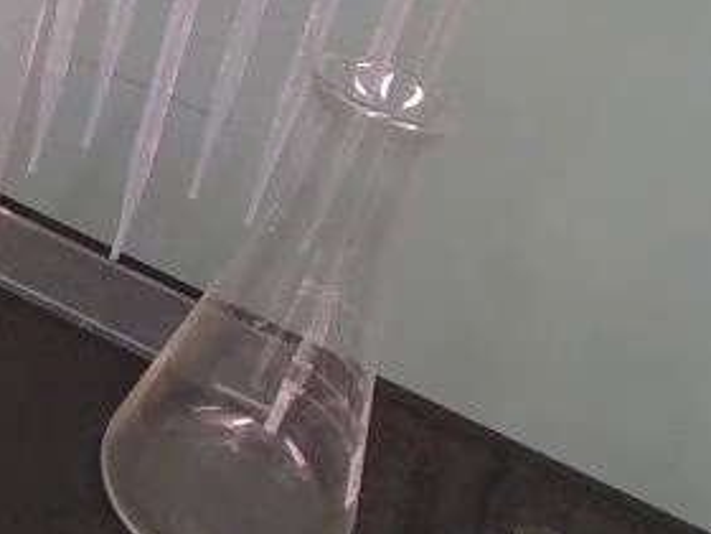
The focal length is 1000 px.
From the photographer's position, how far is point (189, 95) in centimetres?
68.5

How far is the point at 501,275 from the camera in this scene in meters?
0.67

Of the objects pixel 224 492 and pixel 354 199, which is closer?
pixel 354 199

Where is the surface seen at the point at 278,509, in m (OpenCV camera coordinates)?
(-0.025, 0.075, 0.313)

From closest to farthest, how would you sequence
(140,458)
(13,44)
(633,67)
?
(140,458) → (13,44) → (633,67)

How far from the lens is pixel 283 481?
31.5cm

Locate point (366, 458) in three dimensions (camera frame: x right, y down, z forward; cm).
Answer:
(0.3, 7.1, 37.9)

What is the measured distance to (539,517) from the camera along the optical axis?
389 mm

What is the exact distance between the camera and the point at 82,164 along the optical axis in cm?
69.9

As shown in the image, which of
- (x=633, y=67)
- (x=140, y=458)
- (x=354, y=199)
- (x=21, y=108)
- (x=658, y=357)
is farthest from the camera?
(x=658, y=357)

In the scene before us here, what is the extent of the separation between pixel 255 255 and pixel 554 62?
37.8 cm

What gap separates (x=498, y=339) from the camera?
686 millimetres

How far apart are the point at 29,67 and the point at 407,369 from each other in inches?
15.33

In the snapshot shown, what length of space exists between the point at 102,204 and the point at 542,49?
323 millimetres

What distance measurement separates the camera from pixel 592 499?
1.355 feet

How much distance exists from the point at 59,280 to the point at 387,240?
168mm

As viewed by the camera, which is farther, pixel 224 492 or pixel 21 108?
pixel 21 108

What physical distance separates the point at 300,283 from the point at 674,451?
0.47 metres

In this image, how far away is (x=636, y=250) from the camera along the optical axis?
642mm

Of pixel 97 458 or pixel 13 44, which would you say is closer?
pixel 97 458

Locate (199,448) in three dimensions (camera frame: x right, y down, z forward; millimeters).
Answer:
(-49, 56, 311)

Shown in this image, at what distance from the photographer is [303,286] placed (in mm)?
287

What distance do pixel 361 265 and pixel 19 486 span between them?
125 millimetres
